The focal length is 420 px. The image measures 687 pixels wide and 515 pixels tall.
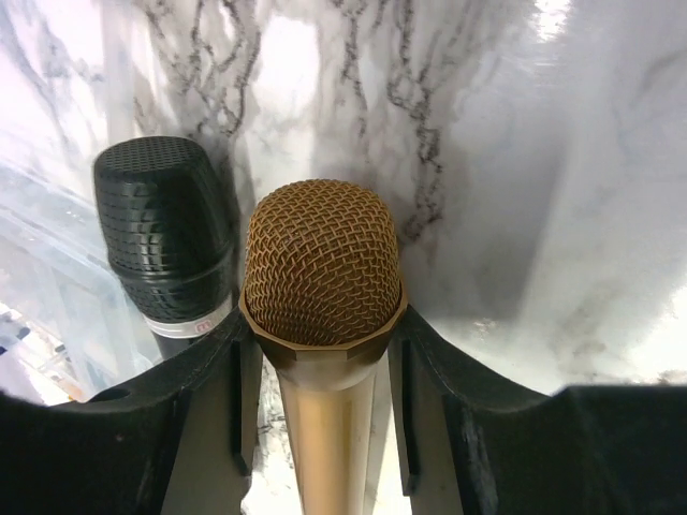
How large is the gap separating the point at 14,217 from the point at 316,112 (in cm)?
23.9

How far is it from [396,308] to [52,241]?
23.5 cm

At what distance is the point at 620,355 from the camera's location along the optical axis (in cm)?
12.0

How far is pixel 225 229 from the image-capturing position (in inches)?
6.13

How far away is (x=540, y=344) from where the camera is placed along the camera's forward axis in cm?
13.1

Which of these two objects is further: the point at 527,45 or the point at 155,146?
the point at 155,146

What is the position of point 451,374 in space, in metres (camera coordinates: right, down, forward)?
(0.021, 0.023, 0.083)

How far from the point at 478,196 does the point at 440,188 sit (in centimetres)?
1.1

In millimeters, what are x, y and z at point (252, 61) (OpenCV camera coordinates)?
(-30, -63, 133)

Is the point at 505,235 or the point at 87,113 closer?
the point at 505,235

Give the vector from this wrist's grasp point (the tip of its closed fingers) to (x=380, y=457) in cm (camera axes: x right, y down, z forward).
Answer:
(2.3, 7.6, 5.4)

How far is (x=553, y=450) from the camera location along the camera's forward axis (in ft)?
0.129

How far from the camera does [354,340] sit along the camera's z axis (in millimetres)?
110

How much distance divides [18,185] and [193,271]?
0.172 metres

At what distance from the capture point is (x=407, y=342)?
108 mm

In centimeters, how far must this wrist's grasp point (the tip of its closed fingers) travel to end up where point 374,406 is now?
6.2

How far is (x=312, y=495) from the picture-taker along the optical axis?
18.3 centimetres

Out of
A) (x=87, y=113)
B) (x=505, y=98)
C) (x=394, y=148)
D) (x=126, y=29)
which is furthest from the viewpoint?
(x=87, y=113)

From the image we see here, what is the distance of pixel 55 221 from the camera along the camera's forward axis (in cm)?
23.9

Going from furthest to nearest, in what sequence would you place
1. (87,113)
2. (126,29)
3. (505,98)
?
(87,113), (126,29), (505,98)

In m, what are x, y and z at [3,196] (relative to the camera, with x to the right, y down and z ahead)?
(-0.210, -0.039, 0.255)

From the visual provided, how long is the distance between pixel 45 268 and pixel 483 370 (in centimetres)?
29.7

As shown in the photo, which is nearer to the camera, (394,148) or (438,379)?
(438,379)

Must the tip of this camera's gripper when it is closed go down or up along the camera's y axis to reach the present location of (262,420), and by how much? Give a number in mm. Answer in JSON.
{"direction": "down", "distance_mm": 73}

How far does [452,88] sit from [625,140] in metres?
0.042

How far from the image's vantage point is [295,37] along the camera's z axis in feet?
0.400

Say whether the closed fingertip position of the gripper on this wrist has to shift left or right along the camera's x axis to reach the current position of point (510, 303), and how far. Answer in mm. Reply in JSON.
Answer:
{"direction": "right", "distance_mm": 57}
